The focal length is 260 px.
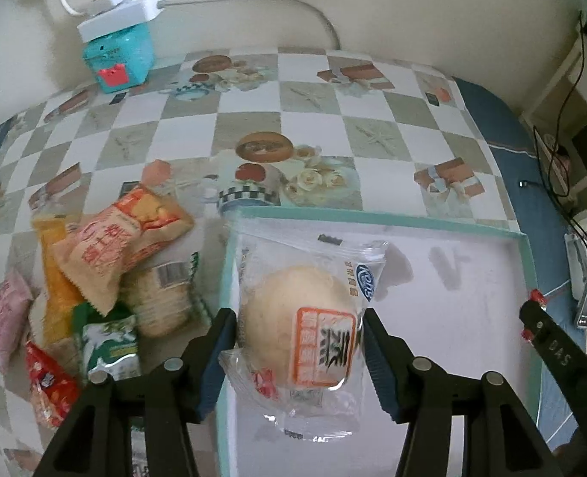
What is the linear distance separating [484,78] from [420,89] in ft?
0.720

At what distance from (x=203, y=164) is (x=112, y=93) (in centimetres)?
22.2

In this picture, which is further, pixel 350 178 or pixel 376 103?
pixel 376 103

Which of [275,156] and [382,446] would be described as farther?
[275,156]

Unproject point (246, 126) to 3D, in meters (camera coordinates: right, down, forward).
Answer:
(-0.047, -0.112, 0.244)

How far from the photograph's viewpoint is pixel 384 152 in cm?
24.7

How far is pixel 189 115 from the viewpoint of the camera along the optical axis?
245mm

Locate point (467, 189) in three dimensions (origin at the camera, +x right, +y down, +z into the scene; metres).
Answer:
(0.196, -0.057, 0.245)

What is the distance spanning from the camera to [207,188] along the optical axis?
214 mm

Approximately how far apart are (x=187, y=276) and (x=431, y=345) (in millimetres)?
194

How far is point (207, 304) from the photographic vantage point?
0.180 metres

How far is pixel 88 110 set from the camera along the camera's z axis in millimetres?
247

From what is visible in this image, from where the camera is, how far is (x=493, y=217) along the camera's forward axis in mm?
237

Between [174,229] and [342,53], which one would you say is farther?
[342,53]

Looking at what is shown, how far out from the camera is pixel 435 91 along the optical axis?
30.6cm

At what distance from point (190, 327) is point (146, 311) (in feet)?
0.113

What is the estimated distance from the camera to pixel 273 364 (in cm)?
8.7

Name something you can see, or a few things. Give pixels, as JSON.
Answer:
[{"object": "clear-wrapped round bun", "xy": [301, 329]}]
